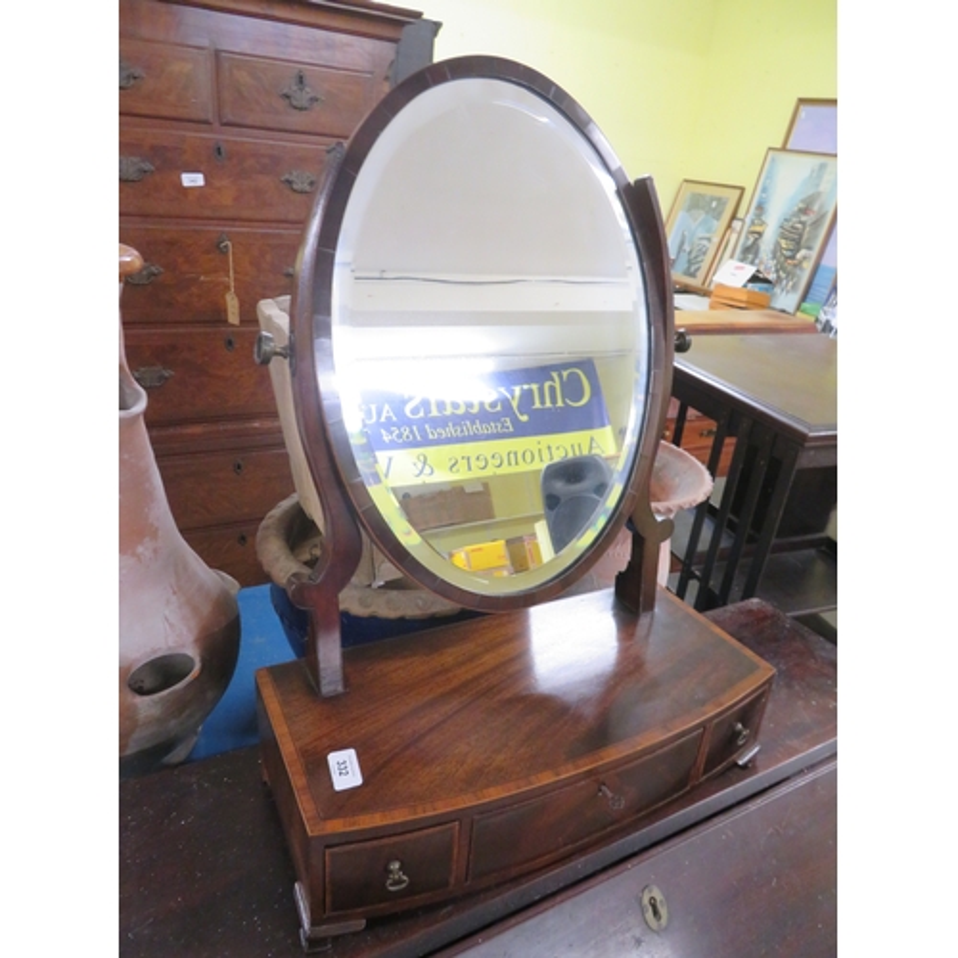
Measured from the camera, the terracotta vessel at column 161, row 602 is 80.7cm away.
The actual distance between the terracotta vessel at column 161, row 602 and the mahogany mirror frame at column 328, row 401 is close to 27.0cm.
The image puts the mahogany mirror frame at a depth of 66.1cm.
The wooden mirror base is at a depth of 70.2cm.
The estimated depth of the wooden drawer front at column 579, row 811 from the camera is 71.5cm.
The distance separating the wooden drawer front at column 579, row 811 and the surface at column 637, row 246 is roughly 43.7cm.
